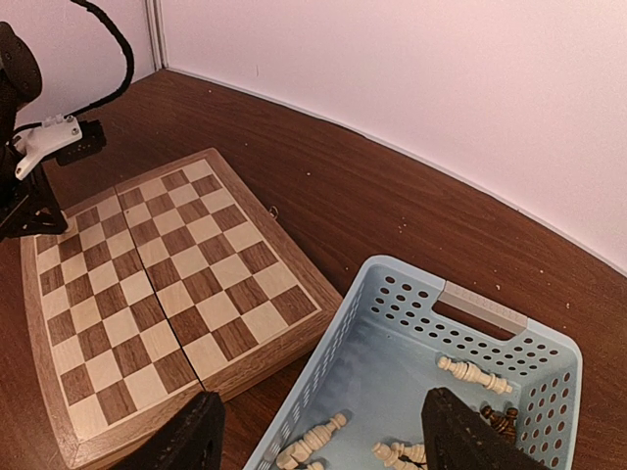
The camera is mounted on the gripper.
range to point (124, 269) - 11 in.
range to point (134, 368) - 9 in.
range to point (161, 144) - 18 in.
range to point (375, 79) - 19 in.
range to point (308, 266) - 12 in.
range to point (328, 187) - 17 in.
